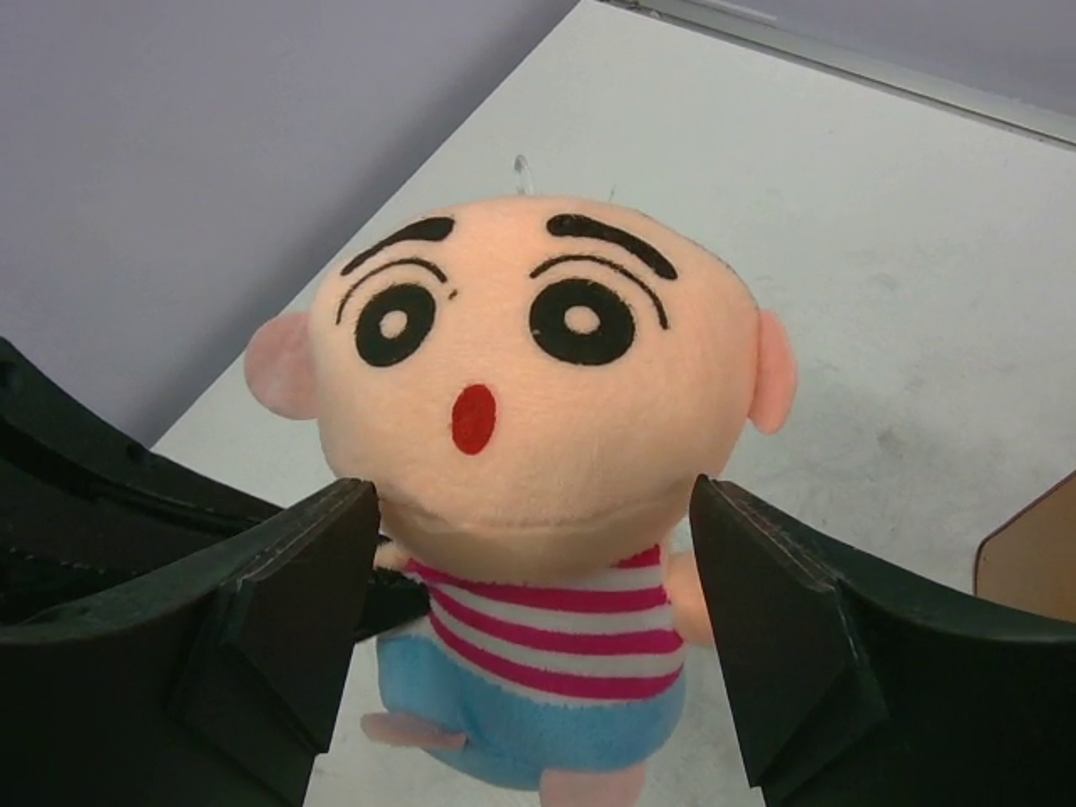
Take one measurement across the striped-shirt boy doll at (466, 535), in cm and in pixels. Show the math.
True size ≈ 14.7 cm
Endpoints: (398, 743), (578, 199)
Size in pixels = √((578 − 398)² + (743 − 199)²) = 573 px
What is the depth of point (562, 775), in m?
0.167
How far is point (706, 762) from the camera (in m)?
0.372
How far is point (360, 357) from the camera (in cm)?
15.6
